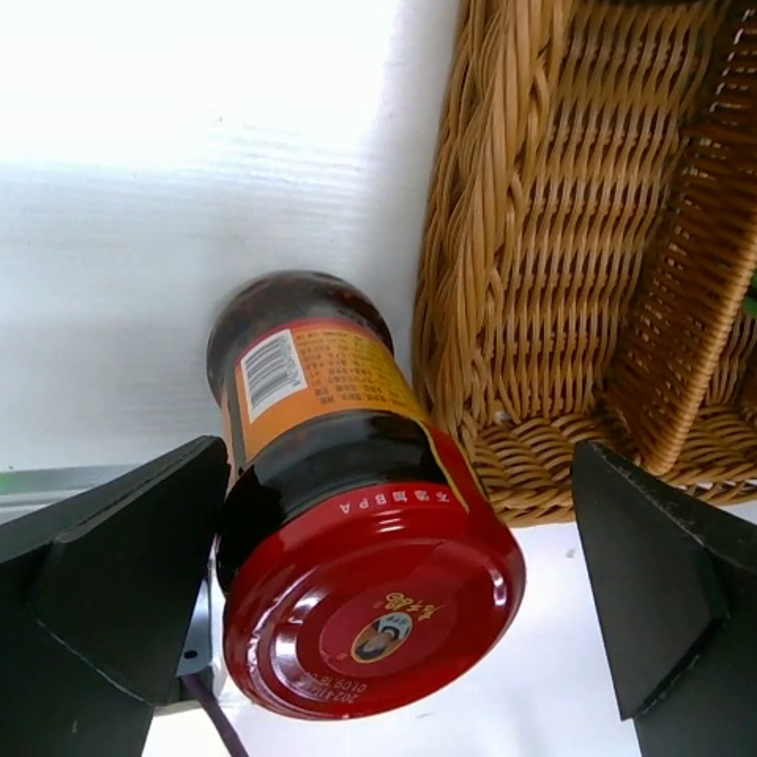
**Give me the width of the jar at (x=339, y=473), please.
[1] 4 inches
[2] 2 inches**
2

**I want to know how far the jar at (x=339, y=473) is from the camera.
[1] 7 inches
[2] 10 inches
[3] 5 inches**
3

